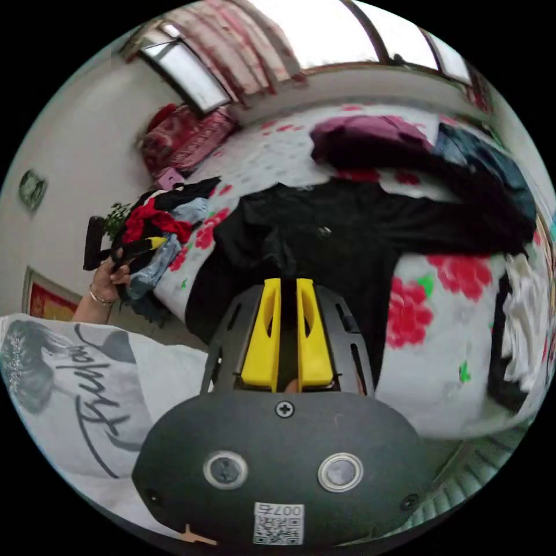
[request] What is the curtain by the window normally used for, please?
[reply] Blocking light and giving privacy.
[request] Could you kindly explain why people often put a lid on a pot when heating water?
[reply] A lid keeps the heat in, so the water boils sooner.
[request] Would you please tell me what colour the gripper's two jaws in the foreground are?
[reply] The gripper's two jaws are yellow.
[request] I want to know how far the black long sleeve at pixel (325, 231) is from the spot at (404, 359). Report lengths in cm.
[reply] It comes to 35.8 cm.
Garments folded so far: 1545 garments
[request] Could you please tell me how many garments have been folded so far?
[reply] 1545 garments.
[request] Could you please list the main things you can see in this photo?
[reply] I can see a gripper, a bed with a floral cover, several clothes, a person's hand, a window and a curtain.
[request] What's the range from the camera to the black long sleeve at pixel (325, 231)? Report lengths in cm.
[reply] Its depth is about 41.7 cm.
